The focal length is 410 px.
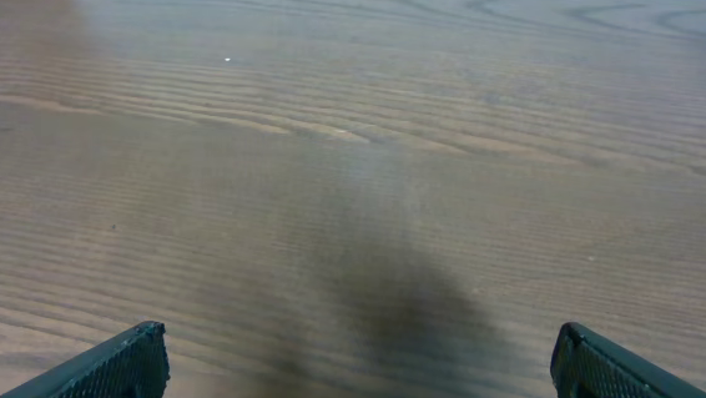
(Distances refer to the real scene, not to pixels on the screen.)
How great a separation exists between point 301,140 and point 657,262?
25.2 cm

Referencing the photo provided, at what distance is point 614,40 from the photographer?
0.42 metres

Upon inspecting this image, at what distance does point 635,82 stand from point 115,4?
0.55 m

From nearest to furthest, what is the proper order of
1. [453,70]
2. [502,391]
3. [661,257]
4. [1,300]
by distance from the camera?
[502,391], [1,300], [661,257], [453,70]

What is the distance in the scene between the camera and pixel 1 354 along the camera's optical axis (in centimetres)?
20.7

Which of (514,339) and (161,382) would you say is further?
(514,339)

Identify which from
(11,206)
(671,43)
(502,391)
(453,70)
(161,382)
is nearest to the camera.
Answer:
(161,382)

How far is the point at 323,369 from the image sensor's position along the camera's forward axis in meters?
0.20

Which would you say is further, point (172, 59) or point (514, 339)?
point (172, 59)

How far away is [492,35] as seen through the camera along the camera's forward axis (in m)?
0.42

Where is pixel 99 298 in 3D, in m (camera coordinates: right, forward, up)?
(-0.144, 0.227, -0.056)

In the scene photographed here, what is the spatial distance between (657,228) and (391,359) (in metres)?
0.20

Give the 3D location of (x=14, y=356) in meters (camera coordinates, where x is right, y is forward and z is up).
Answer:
(-0.175, 0.207, -0.081)

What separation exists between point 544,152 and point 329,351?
0.713 feet

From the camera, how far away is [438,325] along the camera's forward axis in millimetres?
220

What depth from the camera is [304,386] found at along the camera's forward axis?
0.20 meters

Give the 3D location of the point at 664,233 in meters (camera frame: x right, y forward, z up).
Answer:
(0.202, 0.260, -0.023)

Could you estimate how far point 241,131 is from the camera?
0.32 m

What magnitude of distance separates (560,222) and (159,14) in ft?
1.47

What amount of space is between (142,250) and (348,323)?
0.443 feet

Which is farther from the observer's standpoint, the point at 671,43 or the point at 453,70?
the point at 671,43

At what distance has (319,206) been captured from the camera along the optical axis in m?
0.27

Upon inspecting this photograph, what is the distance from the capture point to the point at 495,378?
202 millimetres
